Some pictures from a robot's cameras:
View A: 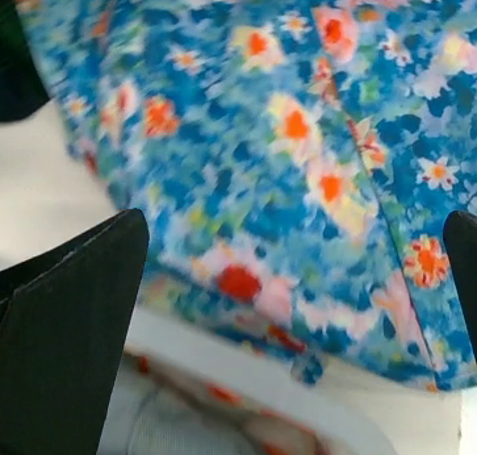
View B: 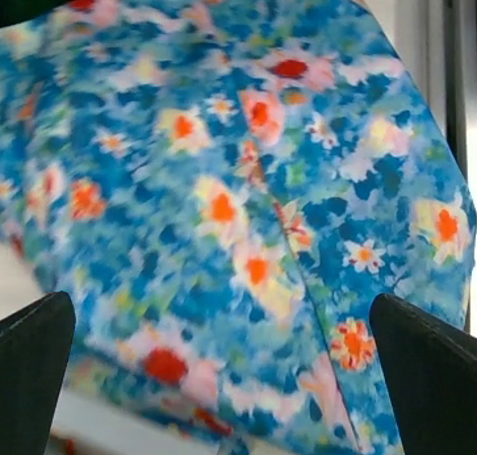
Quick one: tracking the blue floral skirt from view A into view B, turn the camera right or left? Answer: left
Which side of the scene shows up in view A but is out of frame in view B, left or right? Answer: left
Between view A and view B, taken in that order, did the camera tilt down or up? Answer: up
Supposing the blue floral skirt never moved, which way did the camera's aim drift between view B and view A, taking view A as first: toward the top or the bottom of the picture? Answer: the top
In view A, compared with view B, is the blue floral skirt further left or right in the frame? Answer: right
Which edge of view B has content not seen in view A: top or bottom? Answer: top
